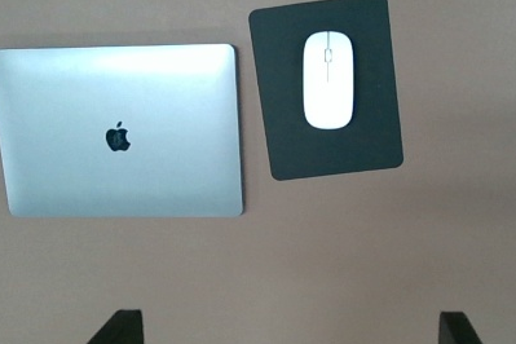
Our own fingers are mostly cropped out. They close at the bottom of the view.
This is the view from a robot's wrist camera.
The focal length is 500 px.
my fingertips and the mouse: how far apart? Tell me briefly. About 450 mm.
